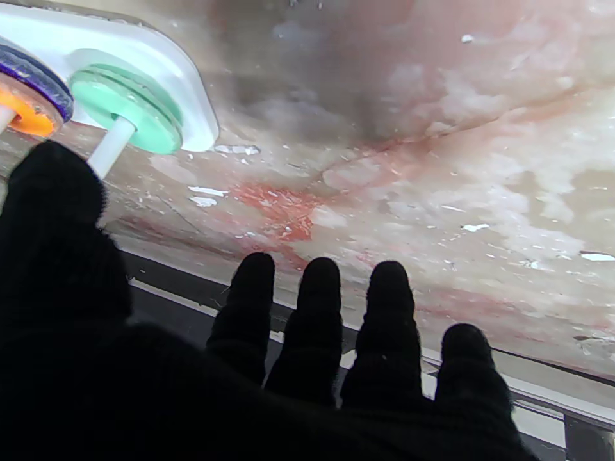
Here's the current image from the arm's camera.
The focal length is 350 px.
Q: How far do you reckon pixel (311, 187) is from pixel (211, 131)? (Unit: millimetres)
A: 73 millimetres
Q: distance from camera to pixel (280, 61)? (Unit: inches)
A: 5.5 inches
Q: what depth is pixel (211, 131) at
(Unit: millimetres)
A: 187 millimetres
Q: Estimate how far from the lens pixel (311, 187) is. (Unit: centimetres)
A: 22.9 centimetres
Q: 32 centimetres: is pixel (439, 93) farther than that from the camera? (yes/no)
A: no
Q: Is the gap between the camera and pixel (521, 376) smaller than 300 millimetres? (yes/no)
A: no
